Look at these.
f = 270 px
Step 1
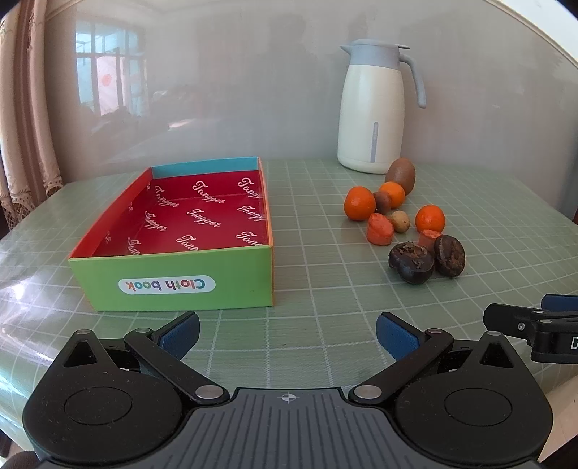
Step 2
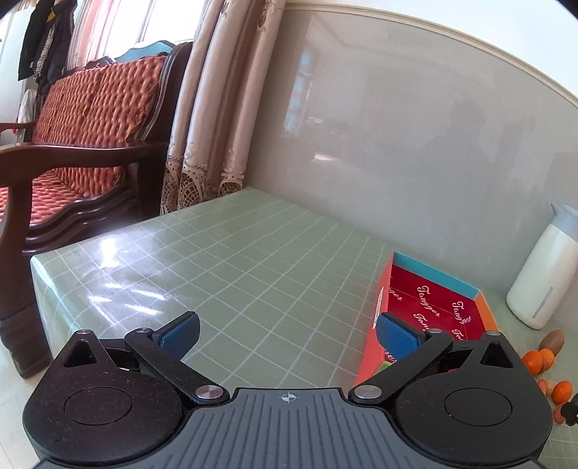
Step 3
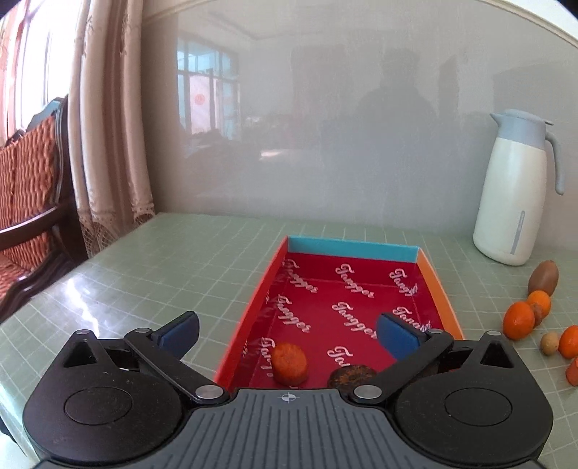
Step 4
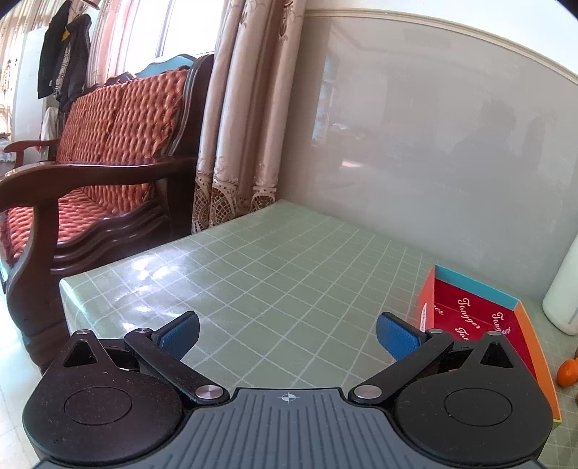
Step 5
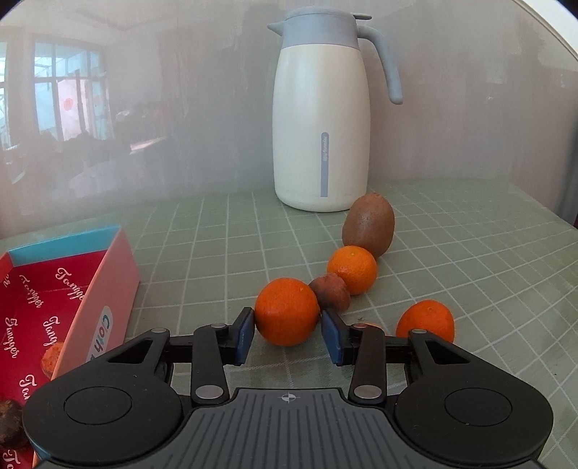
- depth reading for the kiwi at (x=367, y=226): 22 centimetres
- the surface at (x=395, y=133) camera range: 41 centimetres
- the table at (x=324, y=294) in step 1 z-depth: 22 centimetres
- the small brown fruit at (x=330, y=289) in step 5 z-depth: 17 centimetres
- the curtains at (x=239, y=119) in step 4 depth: 56 centimetres
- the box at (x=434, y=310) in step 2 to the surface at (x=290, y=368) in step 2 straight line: 26 centimetres
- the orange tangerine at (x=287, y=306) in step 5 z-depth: 14 centimetres
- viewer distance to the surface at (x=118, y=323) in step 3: 25 centimetres
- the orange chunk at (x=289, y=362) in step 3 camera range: 19 centimetres
